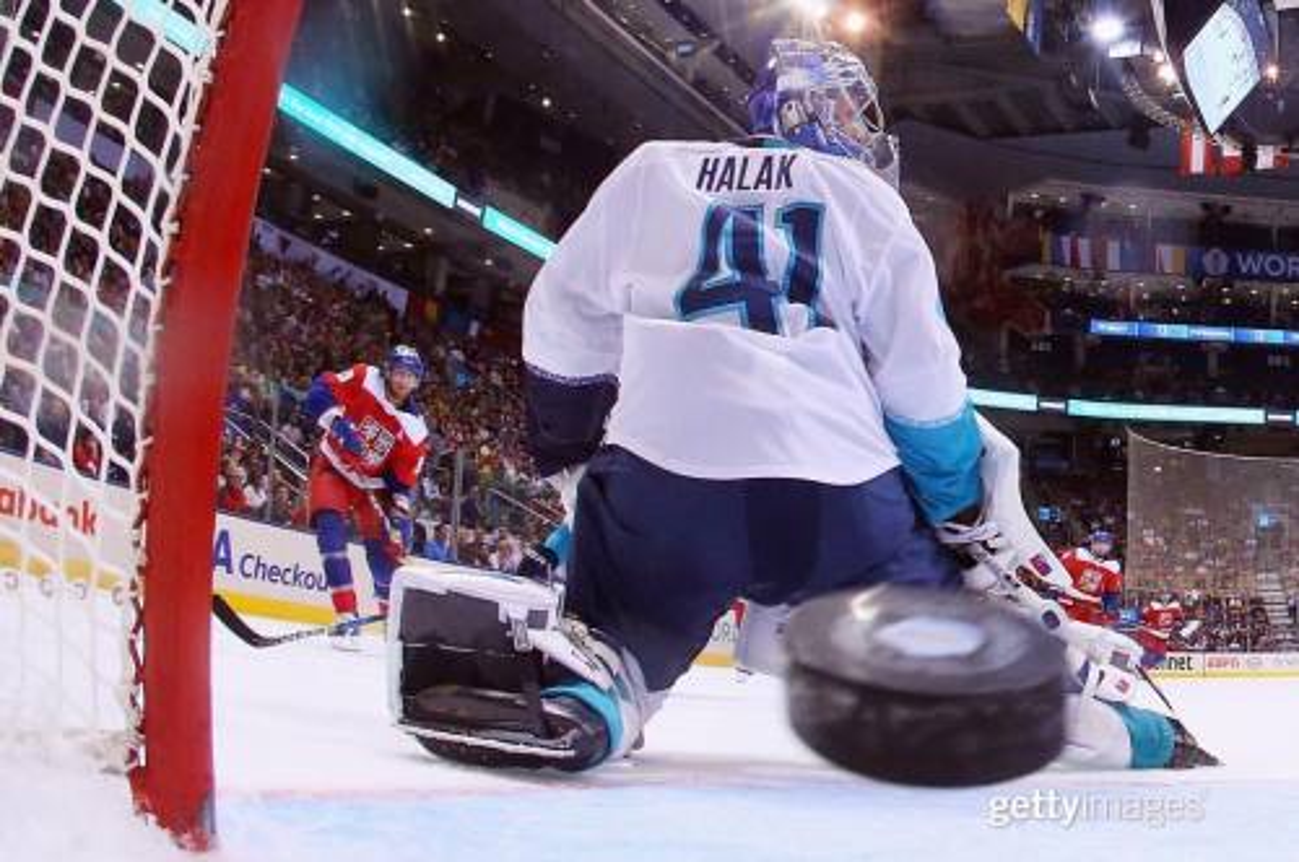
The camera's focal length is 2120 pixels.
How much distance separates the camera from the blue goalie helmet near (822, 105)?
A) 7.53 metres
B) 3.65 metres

B

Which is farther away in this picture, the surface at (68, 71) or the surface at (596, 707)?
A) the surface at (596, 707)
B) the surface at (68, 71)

A

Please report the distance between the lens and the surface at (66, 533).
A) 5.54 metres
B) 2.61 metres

B

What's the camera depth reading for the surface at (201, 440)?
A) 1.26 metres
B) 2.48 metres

B

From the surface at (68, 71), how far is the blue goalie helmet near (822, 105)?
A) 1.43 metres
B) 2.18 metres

A

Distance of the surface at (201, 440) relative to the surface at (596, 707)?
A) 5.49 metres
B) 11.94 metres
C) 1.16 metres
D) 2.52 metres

C

